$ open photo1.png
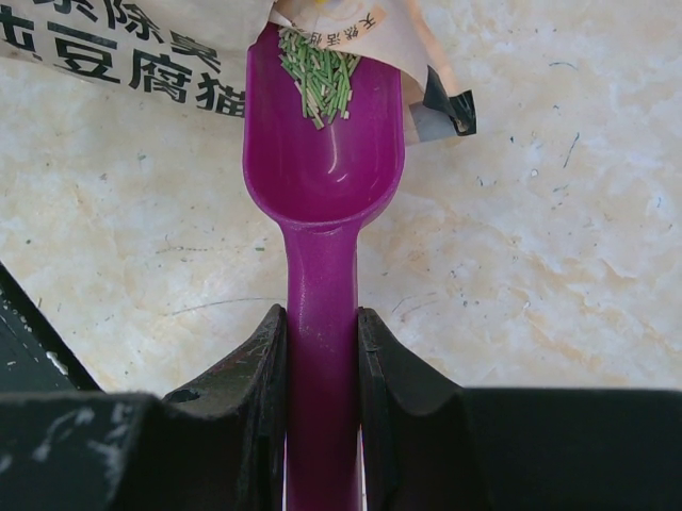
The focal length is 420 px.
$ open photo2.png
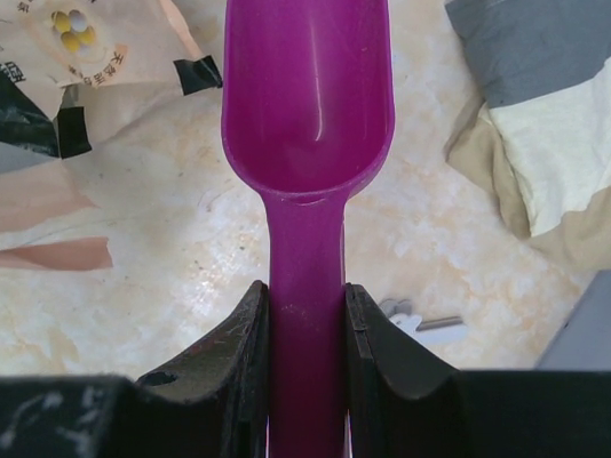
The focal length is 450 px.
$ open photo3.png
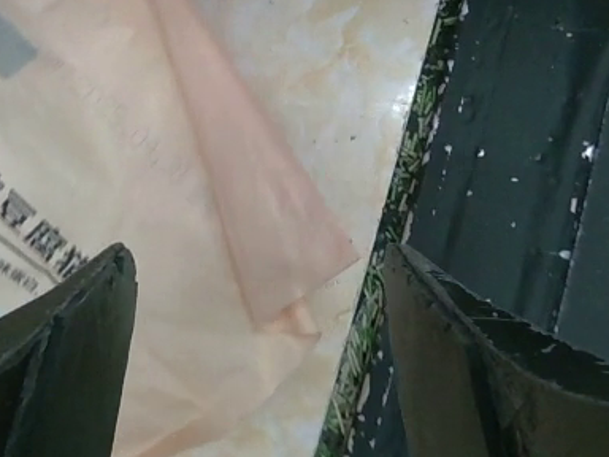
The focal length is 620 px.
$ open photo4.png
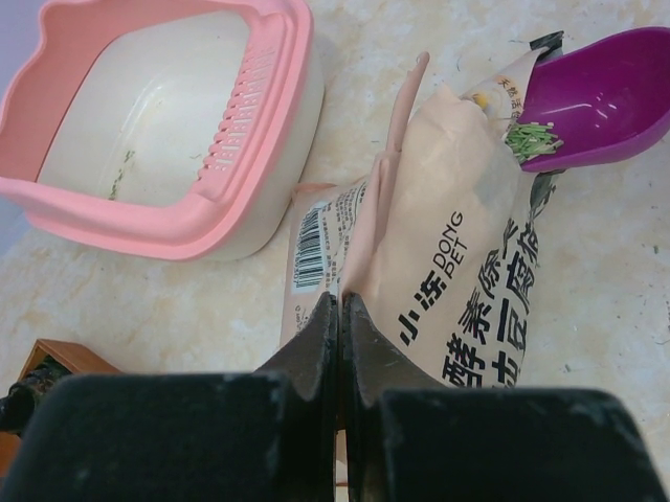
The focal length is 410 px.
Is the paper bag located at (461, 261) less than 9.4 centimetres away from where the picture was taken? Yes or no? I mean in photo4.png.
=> No
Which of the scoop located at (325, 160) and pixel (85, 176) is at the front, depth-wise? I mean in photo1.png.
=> The scoop located at (325, 160)
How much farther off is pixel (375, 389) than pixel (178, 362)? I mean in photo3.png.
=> 4.0 centimetres
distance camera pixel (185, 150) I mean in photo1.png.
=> 26.4 centimetres
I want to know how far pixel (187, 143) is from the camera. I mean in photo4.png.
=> 51.1 centimetres
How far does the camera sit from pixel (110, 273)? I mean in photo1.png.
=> 26.3 centimetres
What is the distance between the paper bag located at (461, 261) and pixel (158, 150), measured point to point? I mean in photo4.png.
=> 48.2 centimetres
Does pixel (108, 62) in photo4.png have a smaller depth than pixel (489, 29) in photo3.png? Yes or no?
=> No
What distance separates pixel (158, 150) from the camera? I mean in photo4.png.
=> 53.5 centimetres
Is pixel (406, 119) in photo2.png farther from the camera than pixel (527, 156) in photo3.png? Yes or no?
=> Yes
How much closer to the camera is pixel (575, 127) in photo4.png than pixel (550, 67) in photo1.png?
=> 4.2 centimetres
